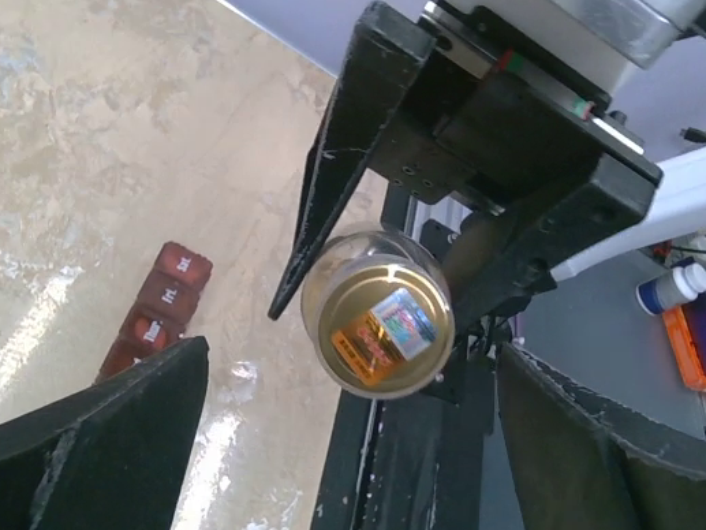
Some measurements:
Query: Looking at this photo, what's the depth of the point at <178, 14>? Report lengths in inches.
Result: From the lens, the point at <178, 14> is about 21.5in away.
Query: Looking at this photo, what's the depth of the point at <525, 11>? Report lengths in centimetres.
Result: Along the camera's viewing axis, the point at <525, 11> is 13.9cm out.
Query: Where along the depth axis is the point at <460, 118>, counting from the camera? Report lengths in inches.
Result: Along the camera's viewing axis, the point at <460, 118> is 6.8in out.
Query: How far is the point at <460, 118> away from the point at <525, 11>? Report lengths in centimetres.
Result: Measured point to point, the point at <460, 118> and the point at <525, 11> are 4.0cm apart.
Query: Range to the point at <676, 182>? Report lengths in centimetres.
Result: The point at <676, 182> appears at a camera distance of 38.0cm.
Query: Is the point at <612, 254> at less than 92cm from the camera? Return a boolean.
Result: true
